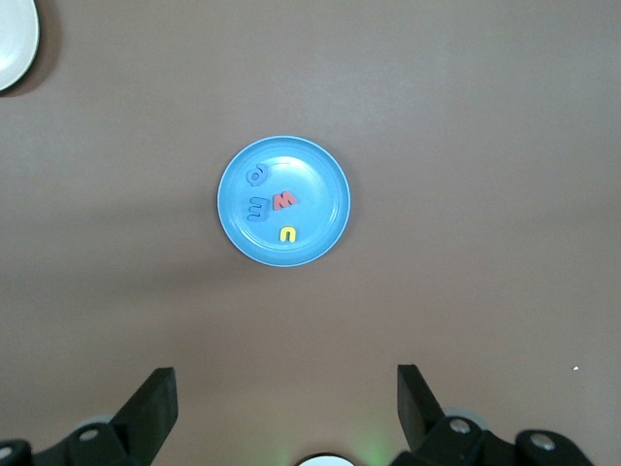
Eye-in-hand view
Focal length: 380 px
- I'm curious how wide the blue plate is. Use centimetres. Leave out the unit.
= 19.8
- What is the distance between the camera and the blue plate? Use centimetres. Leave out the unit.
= 57.9
